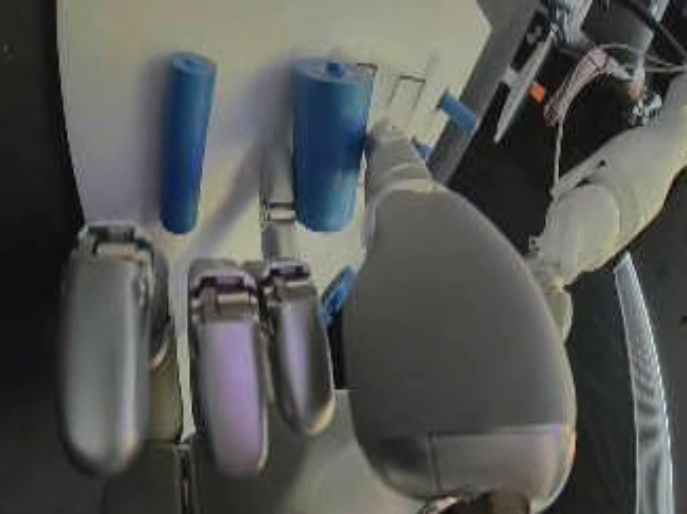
Give an estimate of the overall length of the thick blue cylinder at pixel x=188, y=93.
4.8 cm
Guess how far the thick blue cylinder at pixel x=188, y=93 is from the lens.
7.0 cm
